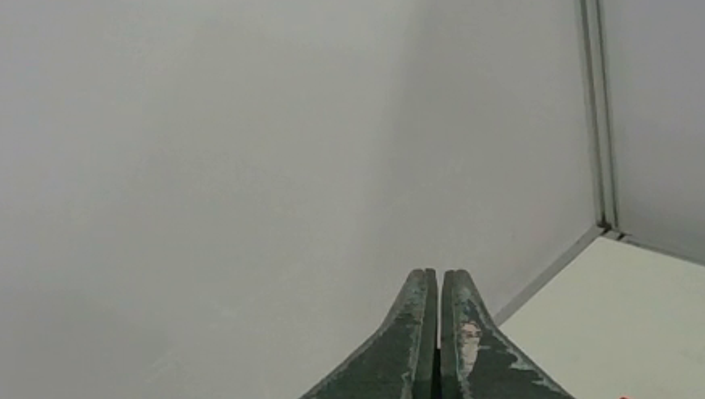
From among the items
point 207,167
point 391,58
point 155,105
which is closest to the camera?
point 155,105

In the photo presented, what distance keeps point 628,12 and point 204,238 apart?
645mm

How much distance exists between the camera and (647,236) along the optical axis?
42.17 inches

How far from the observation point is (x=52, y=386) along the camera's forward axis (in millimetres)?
605

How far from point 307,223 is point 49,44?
0.294 metres

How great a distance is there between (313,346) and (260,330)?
7.6 centimetres

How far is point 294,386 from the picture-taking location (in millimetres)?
771

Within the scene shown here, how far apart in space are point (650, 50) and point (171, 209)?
67.0 centimetres

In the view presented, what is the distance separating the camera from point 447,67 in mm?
812

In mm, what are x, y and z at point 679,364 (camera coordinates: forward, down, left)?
(784, 197, -390)

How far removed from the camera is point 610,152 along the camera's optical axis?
41.37 inches

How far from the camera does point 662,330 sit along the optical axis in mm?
843

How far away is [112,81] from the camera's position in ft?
1.903

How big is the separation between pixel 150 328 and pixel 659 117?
2.396ft

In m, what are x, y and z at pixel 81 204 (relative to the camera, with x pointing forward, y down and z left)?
(0.587, 0.004, 0.211)

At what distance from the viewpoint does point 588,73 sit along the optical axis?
39.14 inches

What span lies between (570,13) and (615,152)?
23.7cm

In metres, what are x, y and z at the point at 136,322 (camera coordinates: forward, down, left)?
(0.639, 0.107, 0.185)

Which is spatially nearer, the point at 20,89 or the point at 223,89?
the point at 20,89

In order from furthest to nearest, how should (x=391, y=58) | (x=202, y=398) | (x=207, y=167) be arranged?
(x=391, y=58) > (x=202, y=398) > (x=207, y=167)

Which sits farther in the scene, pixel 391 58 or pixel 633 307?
pixel 633 307

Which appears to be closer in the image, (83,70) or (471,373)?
(471,373)

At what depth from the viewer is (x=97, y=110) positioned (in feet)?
1.898
